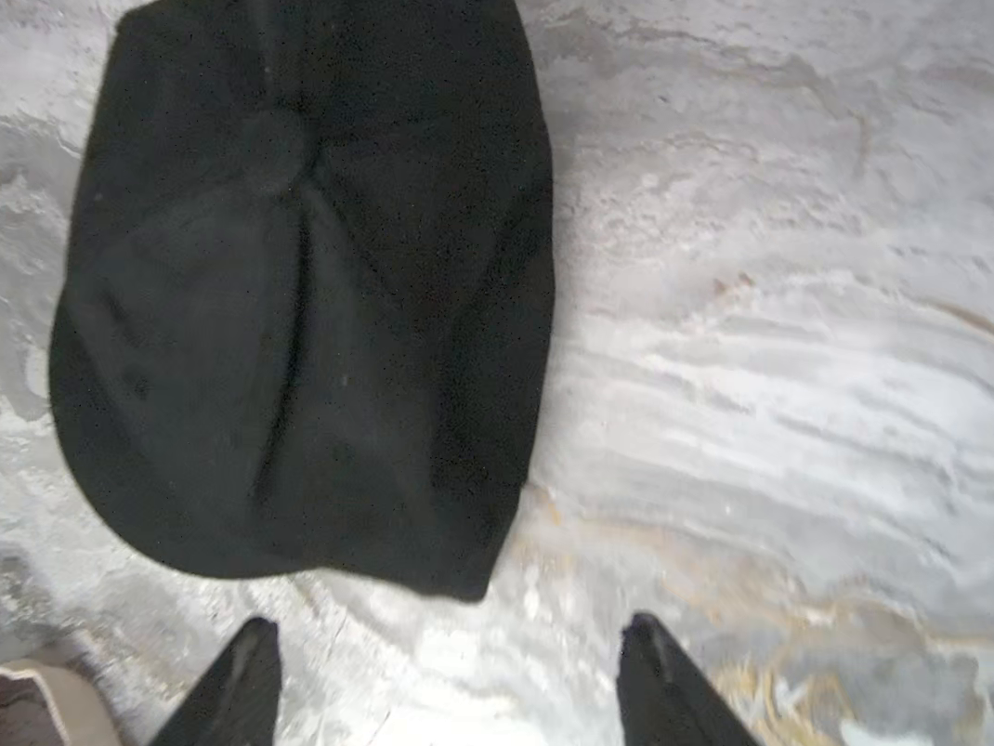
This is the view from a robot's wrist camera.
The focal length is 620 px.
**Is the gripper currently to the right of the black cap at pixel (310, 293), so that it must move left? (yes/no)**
Yes

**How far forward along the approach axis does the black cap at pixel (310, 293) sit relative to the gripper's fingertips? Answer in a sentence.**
The axial distance from the jaws to the black cap at pixel (310, 293) is 0.07 meters.

